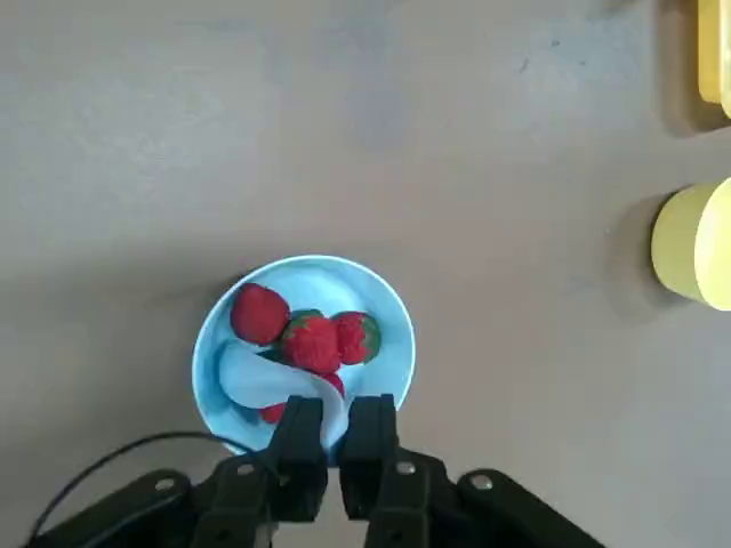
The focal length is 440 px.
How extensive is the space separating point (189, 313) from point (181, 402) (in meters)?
0.053

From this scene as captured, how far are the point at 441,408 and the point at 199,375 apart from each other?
18.7 cm

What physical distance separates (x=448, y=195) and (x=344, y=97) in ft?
0.315

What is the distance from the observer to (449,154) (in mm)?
303

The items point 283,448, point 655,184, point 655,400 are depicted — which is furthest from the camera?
point 655,400

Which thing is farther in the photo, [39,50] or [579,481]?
[579,481]

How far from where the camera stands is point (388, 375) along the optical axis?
0.878ft

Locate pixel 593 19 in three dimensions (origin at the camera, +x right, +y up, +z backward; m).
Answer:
(0.173, 0.199, -0.337)

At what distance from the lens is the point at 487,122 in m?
0.311

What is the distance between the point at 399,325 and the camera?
25.8cm

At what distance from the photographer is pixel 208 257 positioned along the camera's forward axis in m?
0.249

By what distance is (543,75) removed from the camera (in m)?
0.325

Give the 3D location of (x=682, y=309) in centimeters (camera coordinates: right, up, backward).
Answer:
(31.3, -3.1, -43.7)

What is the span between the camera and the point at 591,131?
0.353 m

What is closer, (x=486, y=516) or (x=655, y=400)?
(x=486, y=516)

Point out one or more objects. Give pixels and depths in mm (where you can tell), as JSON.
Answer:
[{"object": "strawberries", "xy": [310, 336], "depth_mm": 239}, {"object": "spoon", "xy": [274, 383]}, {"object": "blue bowl", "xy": [386, 377], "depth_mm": 268}]

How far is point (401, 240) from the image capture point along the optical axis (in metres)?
0.298

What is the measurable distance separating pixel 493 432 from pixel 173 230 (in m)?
0.283
